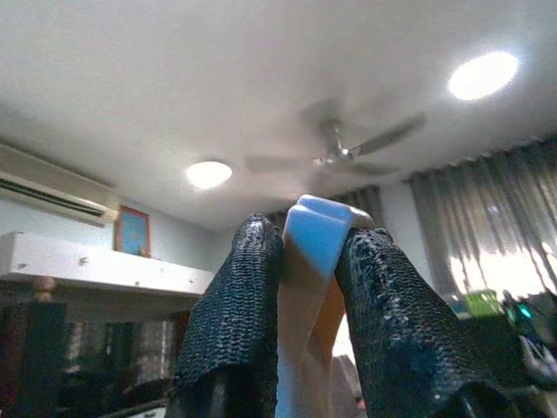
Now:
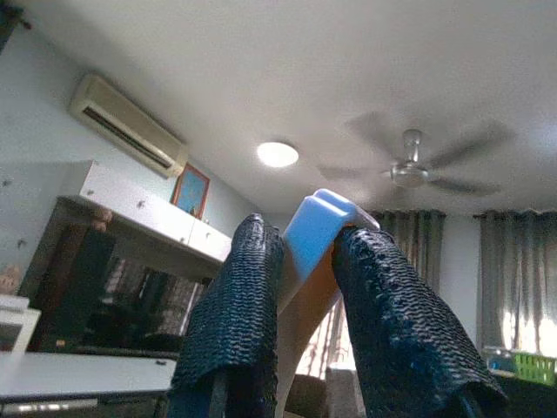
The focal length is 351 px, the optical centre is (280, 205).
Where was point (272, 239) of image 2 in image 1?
on the gripper
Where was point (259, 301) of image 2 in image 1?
on the gripper
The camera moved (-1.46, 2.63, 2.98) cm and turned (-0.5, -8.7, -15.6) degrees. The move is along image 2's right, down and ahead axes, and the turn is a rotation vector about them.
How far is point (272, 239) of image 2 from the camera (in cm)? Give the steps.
In image 1: it moves with the camera, so can't triangulate
Depth ~ 8.5 cm
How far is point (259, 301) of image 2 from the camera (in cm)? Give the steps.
In image 1: it moves with the camera, so can't triangulate
Depth ~ 6.0 cm
